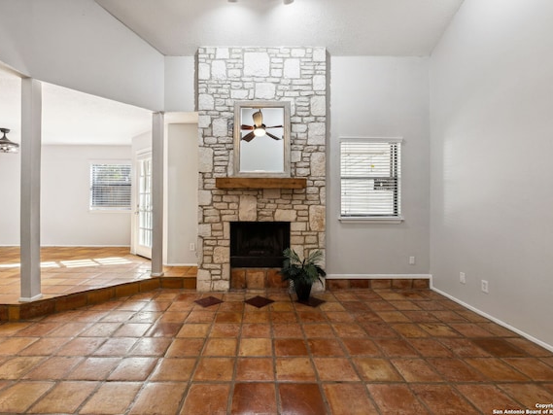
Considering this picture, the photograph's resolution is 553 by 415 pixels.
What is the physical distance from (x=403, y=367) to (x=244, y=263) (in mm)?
2194

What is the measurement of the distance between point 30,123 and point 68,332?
2156 mm

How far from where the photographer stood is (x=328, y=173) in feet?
11.7

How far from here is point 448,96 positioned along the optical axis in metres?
3.28

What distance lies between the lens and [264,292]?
3367 millimetres

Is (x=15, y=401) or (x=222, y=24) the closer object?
(x=15, y=401)

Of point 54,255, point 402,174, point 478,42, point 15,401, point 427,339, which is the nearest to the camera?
point 15,401

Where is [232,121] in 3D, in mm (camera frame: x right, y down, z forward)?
(-616, -1196, 3356)

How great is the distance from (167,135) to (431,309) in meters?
4.45

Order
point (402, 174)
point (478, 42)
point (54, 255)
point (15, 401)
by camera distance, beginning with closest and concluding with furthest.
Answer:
point (15, 401) < point (478, 42) < point (402, 174) < point (54, 255)

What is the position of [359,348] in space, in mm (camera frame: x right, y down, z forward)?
(689, 1189, 2103)

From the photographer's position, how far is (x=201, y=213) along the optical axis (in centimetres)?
338

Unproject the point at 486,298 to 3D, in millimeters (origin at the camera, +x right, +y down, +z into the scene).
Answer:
(2252, 985, 2755)

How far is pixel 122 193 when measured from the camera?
562 cm

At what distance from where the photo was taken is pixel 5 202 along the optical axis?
17.5 ft

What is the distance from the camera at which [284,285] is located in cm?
348

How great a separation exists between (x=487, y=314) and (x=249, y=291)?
2.72 metres

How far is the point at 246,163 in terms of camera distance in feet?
10.8

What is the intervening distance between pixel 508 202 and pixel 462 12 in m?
2.38

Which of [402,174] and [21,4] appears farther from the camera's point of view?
[402,174]

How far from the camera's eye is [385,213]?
12.0 feet

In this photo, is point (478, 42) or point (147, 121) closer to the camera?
point (478, 42)

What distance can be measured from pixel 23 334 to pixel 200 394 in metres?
1.95
